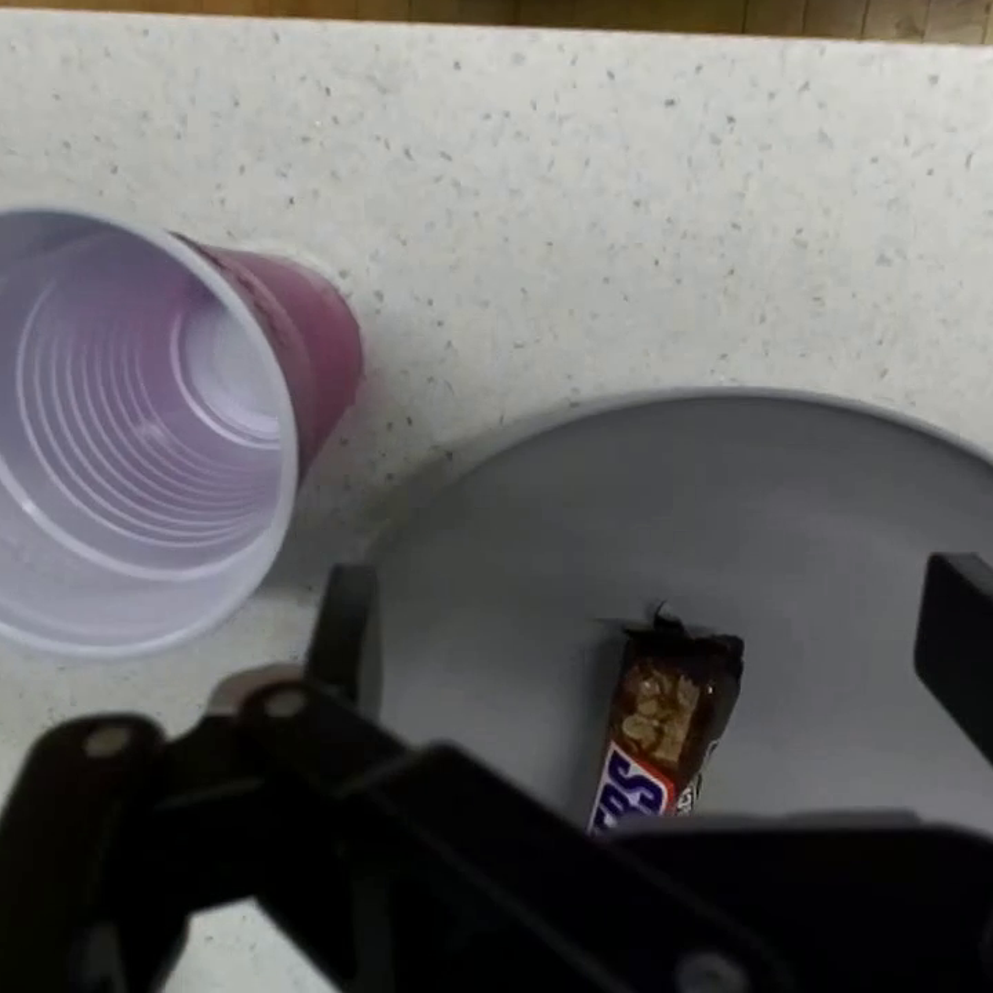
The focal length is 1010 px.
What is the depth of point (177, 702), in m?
0.343
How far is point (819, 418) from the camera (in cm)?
27.9
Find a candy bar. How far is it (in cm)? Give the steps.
Pixel: (664, 719)
Endpoints: (609, 714), (720, 735)
Size in pixels = √((720 − 609)² + (735 − 714)²) = 113 px
True size ≈ 3.2 cm
Depth = focal length × true size ÷ size in pixels = 1010 × 3.2 ÷ 113 = 28.6 cm
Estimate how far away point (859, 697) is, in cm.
30.2
